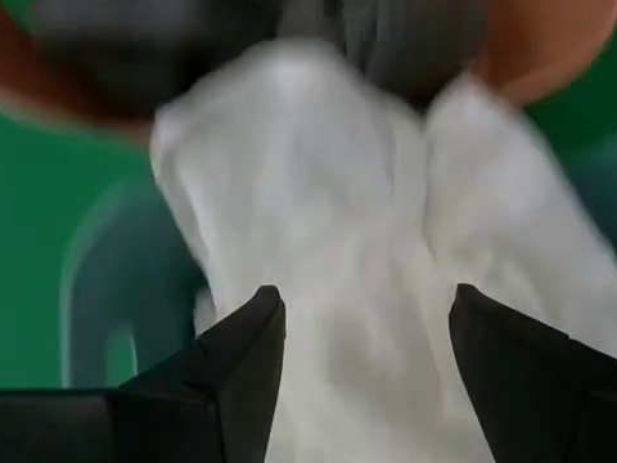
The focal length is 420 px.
Of the two, pixel (354, 181) and pixel (612, 46), the one nearest the camera is pixel (354, 181).
Of the two, pixel (142, 255) and pixel (433, 407), the one nearest the camera is pixel (433, 407).
Along the camera's viewing axis, pixel (13, 95) is 7.0 inches out.
Along the camera's viewing axis, pixel (447, 149) is 7.2 inches out.
Pixel (408, 323) has a depth from the camera of 7.0 inches.
